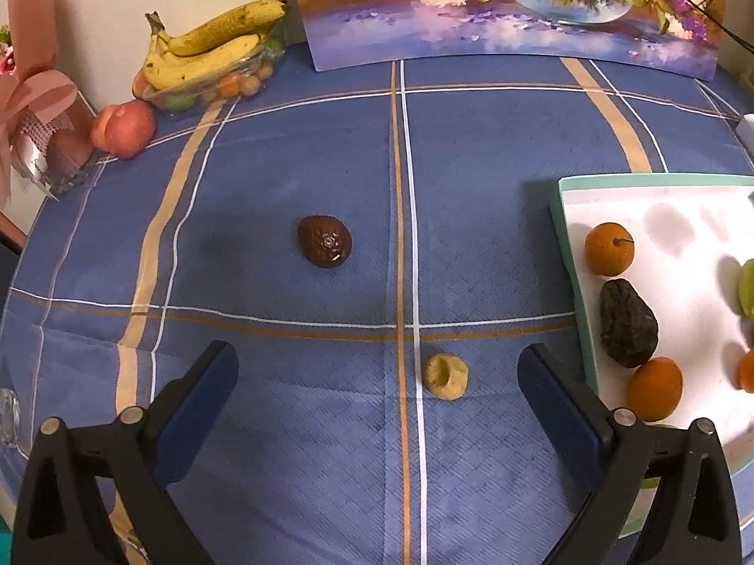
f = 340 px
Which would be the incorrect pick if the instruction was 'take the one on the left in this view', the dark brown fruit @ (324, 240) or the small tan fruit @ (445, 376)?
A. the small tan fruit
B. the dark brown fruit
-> A
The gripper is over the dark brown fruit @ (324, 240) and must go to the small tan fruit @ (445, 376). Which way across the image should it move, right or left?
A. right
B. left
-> A
